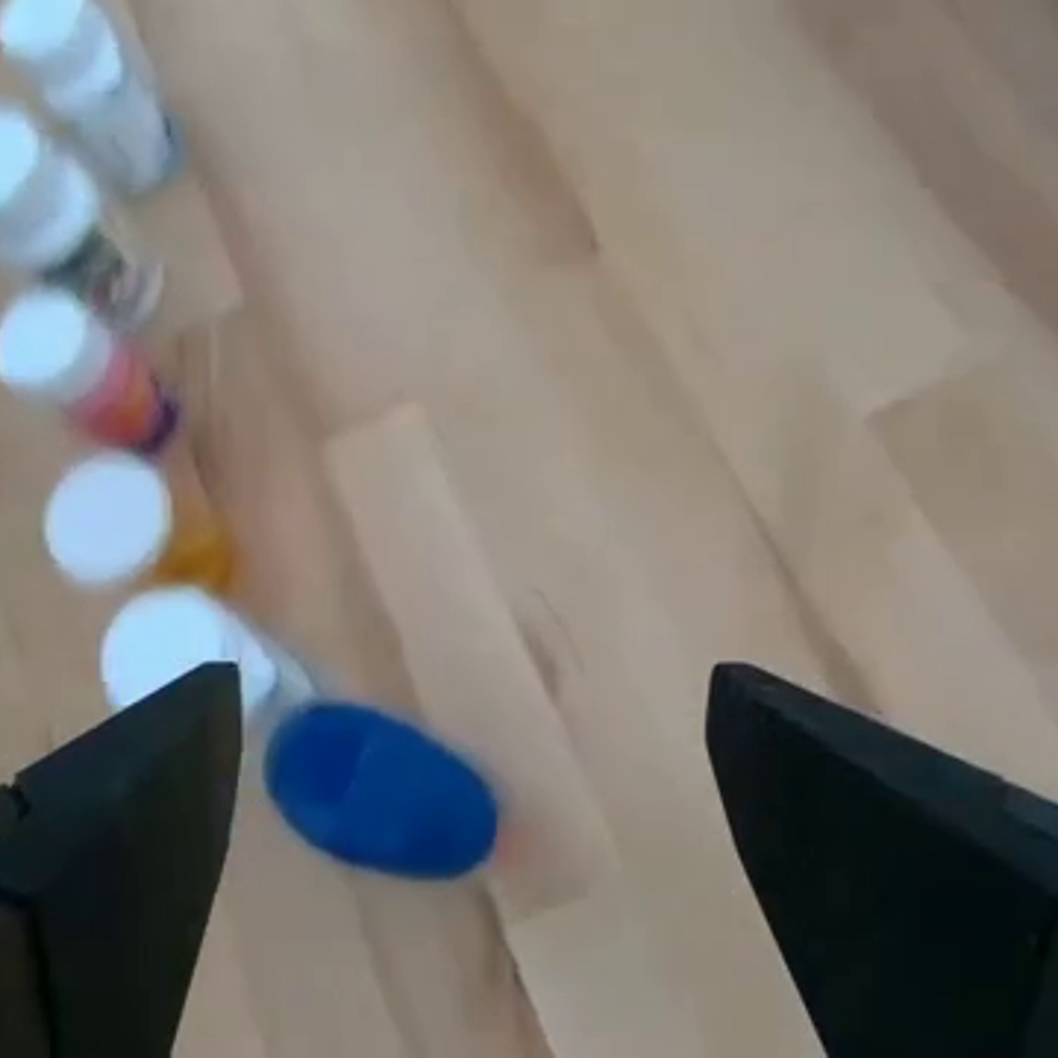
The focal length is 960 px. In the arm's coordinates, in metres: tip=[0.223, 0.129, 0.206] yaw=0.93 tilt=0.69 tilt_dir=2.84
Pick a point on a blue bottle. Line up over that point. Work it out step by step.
Blue bottle: at (380, 794)
Spot straight below the gripper: (612, 774)
Gap right in the picture ~ -0.054 m
Gap up in the picture ~ -0.008 m
Picture right, in the arm's axes = (cos(yaw), sin(yaw)) = (cos(0.93), sin(0.93)) = (0.598, 0.802)
Picture up, in the arm's axes = (-sin(yaw), cos(yaw)) = (-0.802, 0.598)
Move = gap right * picture right + gap up * picture up = -0.054 * (0.598, 0.802) + (-0.008) * (-0.802, 0.598) = (-0.026, -0.048) m
New position = tip + move = (0.223, 0.129) + (-0.026, -0.048) = (0.197, 0.081) m
Distance to move = sqrt((-0.026)**2 + (-0.048)**2) = 0.055 m
Lined up before the move (within 0.02 m)? 0.055 >= 0.02, so no
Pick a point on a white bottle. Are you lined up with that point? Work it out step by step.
White bottle: at (86, 86)
Spot straight below the gripper: (612, 774)
Gap right in the picture ~ -0.190 m
Gap up in the picture ~ 0.271 m
Picture right, in the arm's axes = (cos(yaw), sin(yaw)) = (cos(0.93), sin(0.93)) = (0.598, 0.802)
Picture up, in the arm's axes = (-sin(yaw), cos(yaw)) = (-0.802, 0.598)
Move = gap right * picture right + gap up * picture up = -0.190 * (0.598, 0.802) + 0.271 * (-0.802, 0.598) = (-0.331, 0.010) m
New position = tip + move = (0.223, 0.129) + (-0.331, 0.010) = (-0.108, 0.139) m
Distance to move = sqrt((-0.331)**2 + 0.010**2) = 0.331 m
Lined up (within 0.02 m)? 0.331 >= 0.02, so no
